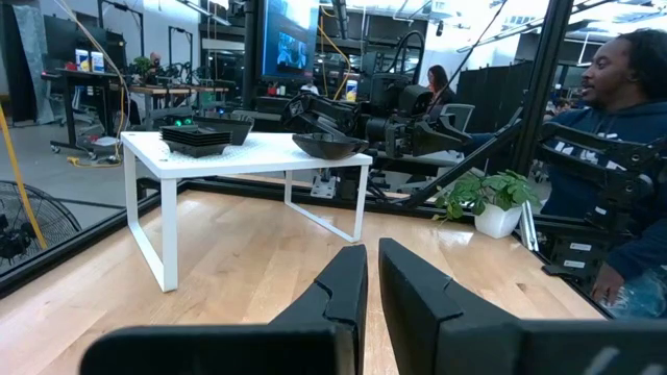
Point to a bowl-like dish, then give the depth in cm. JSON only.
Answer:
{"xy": [328, 144], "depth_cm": 49.7}

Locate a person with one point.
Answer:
(615, 82)

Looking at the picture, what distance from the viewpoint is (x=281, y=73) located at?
50.35 inches

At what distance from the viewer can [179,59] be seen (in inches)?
188.87

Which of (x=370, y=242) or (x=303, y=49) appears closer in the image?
(x=370, y=242)

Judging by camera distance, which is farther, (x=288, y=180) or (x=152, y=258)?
(x=288, y=180)

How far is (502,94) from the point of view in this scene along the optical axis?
11.061 ft

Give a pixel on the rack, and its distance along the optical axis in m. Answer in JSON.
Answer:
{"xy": [170, 234], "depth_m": 0.378}

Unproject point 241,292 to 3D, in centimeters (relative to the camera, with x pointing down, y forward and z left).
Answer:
(12.6, 41.9, 11.8)

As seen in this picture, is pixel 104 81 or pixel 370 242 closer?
pixel 370 242

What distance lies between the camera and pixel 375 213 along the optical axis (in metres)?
0.753

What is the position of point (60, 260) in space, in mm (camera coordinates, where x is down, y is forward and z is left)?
(90, 430, 354)

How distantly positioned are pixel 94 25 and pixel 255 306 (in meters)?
4.991

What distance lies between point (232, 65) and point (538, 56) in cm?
503.6

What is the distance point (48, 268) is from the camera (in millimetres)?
411

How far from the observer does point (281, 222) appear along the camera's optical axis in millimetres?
647

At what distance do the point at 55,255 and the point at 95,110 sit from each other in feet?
14.829

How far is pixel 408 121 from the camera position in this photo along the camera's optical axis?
0.584m

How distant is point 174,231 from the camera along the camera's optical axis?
1.248ft

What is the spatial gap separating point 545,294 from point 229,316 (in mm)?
442
